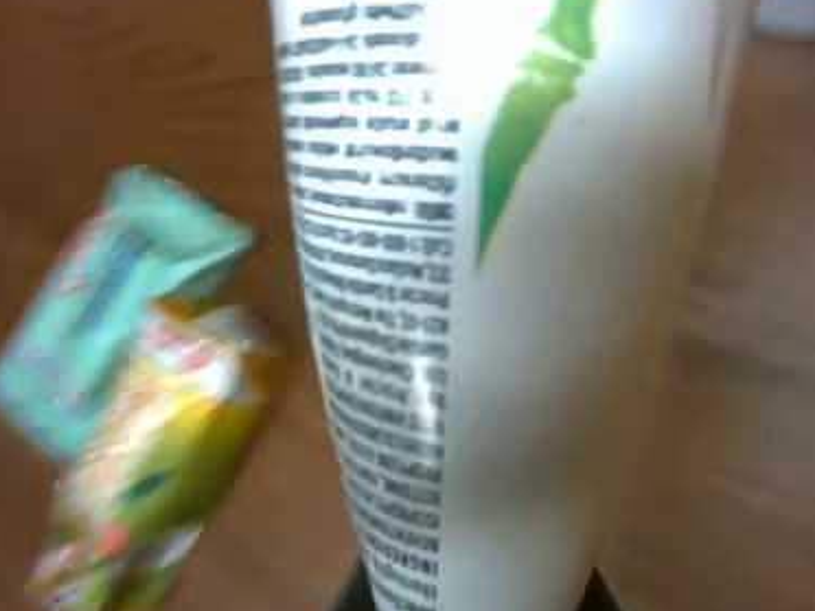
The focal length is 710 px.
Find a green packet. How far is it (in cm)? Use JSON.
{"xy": [156, 248], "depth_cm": 31.5}
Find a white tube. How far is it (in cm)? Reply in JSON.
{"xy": [511, 31], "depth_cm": 4.9}
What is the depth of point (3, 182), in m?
0.393
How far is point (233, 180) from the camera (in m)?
0.341
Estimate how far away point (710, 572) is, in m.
0.248
